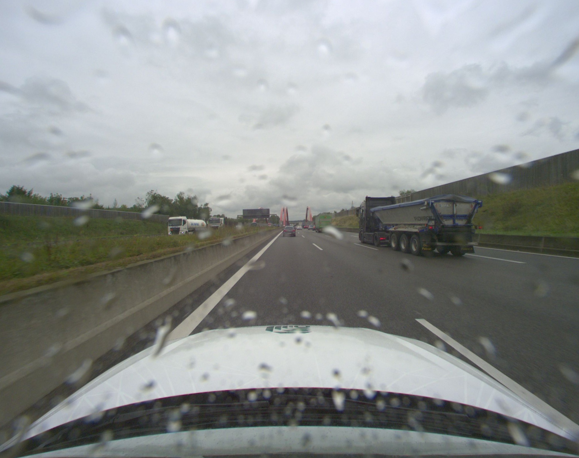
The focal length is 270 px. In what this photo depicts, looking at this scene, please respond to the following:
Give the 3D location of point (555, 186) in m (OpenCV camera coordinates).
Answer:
(21.35, -3.37, 22.19)

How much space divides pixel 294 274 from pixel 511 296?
526 cm

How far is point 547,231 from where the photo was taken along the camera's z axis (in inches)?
695

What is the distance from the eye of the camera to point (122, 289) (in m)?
3.85

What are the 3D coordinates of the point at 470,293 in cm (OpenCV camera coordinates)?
(396, 139, 606)

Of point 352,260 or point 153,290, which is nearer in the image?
point 153,290

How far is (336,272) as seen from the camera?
8743 millimetres

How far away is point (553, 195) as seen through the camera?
21.2m

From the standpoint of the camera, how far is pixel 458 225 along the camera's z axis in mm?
11342

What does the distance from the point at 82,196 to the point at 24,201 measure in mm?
11969

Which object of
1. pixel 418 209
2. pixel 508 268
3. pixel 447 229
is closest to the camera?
pixel 508 268

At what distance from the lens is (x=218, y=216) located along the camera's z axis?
51.1 meters

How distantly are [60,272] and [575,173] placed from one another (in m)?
32.1

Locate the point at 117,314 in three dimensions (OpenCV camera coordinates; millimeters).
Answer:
(-2335, 1131, 3651)

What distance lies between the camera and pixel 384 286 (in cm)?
672

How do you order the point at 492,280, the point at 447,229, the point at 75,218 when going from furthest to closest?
1. the point at 75,218
2. the point at 447,229
3. the point at 492,280

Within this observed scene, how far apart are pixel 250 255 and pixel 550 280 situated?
1107 cm

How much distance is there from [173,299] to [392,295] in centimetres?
444

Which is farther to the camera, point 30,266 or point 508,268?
point 508,268

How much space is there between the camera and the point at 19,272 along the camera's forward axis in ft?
13.2

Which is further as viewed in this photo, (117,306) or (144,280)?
(144,280)

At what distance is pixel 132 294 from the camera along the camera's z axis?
406cm

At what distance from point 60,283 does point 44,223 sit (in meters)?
39.5
